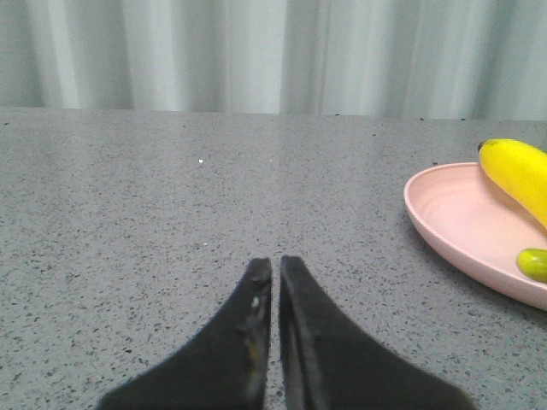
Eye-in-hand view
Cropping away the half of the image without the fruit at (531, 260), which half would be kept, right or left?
right

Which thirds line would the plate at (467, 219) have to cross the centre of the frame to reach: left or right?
left

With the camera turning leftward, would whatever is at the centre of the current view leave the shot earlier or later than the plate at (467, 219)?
later

